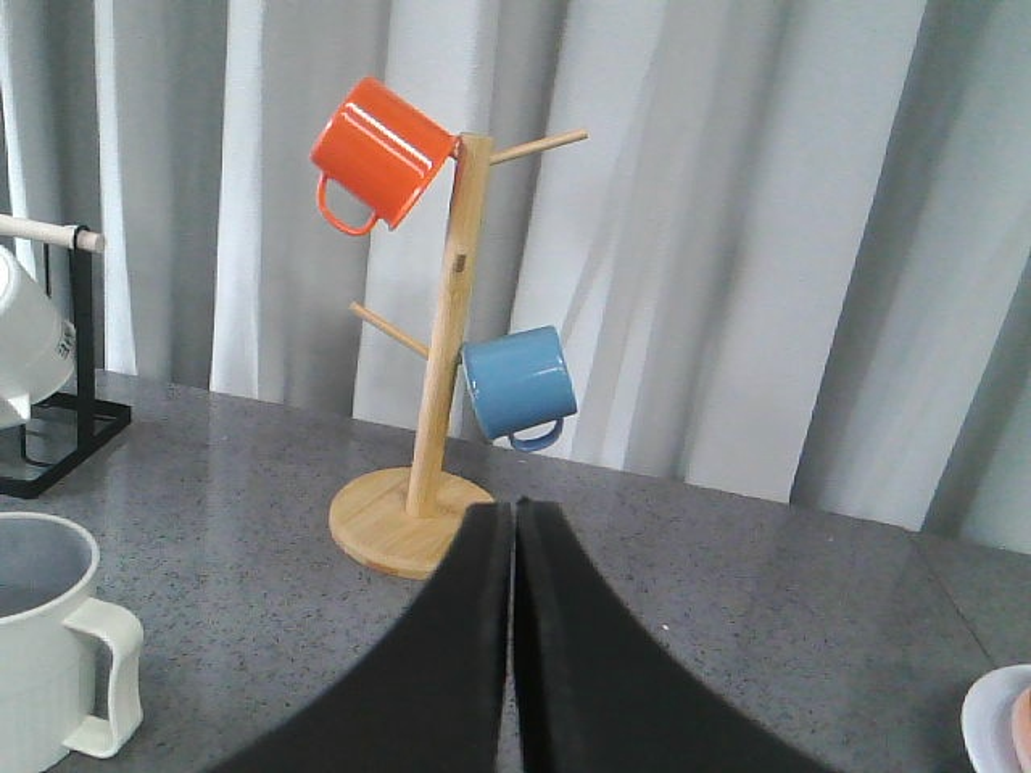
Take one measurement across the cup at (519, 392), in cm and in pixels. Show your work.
Real size ≈ 6.9 cm
Endpoints: (472, 403), (571, 381)
Apparent size = √((571 - 472)² + (403 - 381)²) = 101 px
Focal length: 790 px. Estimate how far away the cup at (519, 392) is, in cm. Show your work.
Depth = focal length × real size / apparent size = 790 × 6.9 / 101 = 54.0 cm
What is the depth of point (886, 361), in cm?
67.9
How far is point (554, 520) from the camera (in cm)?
10.4
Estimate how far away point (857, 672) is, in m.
0.532
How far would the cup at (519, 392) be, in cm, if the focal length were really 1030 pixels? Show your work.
Depth = focal length × real size / apparent size = 1030 × 6.9 / 101 = 70.4 cm
